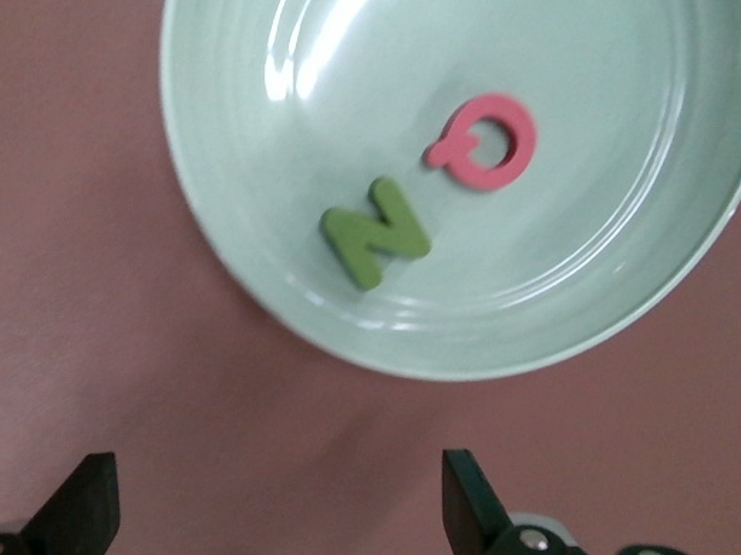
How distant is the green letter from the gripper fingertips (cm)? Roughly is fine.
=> ~8 cm
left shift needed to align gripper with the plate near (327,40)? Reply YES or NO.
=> NO
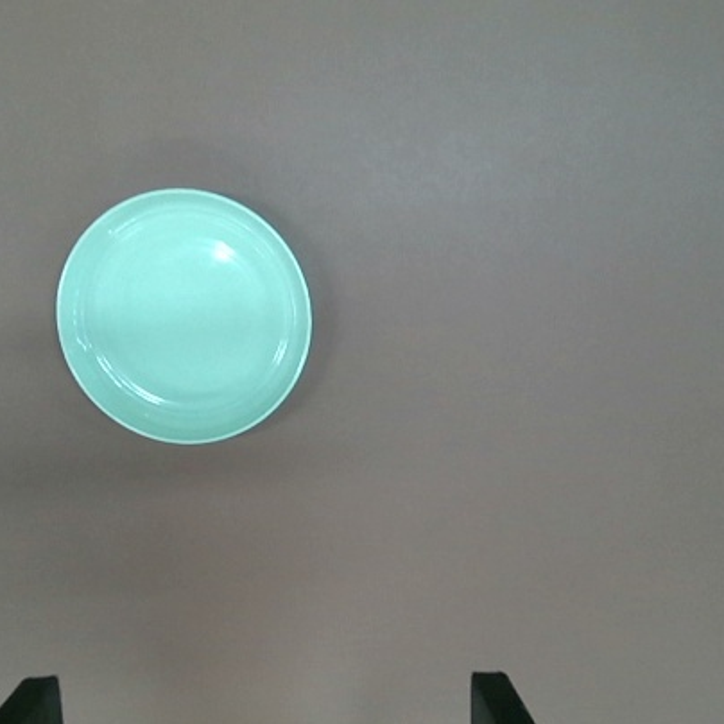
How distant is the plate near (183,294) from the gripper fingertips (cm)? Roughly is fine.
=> ~44 cm
